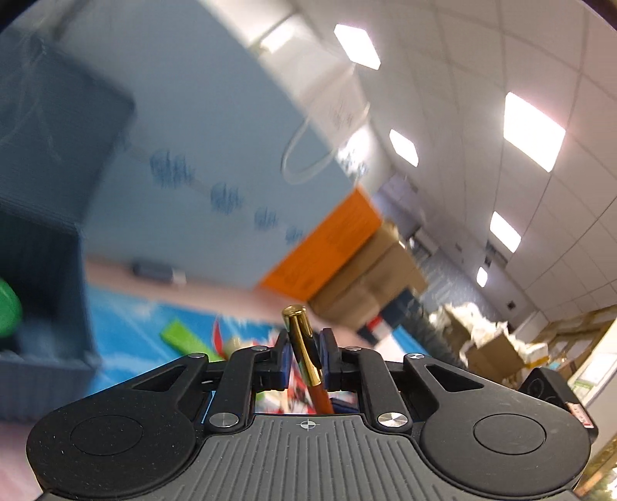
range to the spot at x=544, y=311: 369.9 cm
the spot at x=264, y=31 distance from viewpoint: 279.8 cm
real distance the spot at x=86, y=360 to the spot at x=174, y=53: 22.5 cm
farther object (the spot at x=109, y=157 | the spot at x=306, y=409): the spot at x=306, y=409
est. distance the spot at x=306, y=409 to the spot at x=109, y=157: 38.6 cm
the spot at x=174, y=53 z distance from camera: 16.5 cm
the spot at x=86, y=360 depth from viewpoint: 10.7 cm
